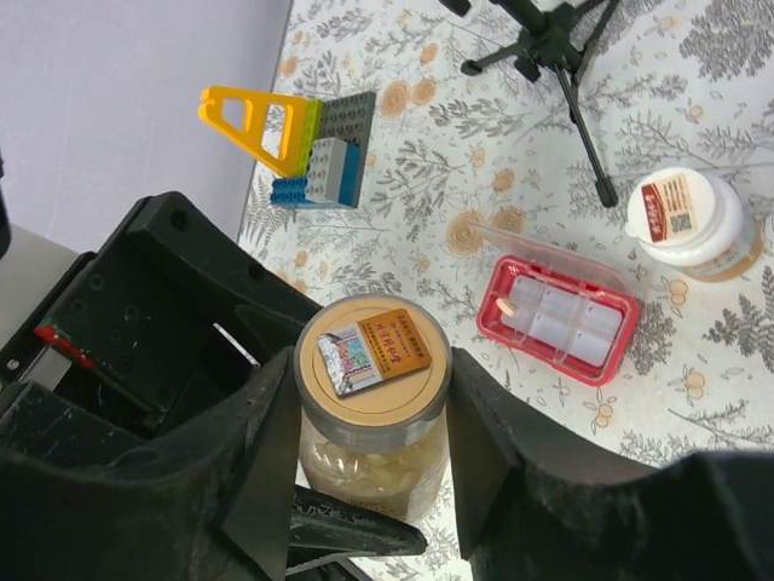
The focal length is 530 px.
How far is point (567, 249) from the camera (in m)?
0.36
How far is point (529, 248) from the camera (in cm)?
40.8
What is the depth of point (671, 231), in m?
0.25
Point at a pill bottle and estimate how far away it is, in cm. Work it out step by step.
Pixel: (694, 226)
Edges: (675, 266), (719, 178)
Span in the image = sqrt((719 - 675)**2 + (266 - 178)**2) = 98 px
Physical span ~ 4.6 cm
Depth = focal length * physical span / span in the image = 530 * 4.6 / 98 = 24.9 cm
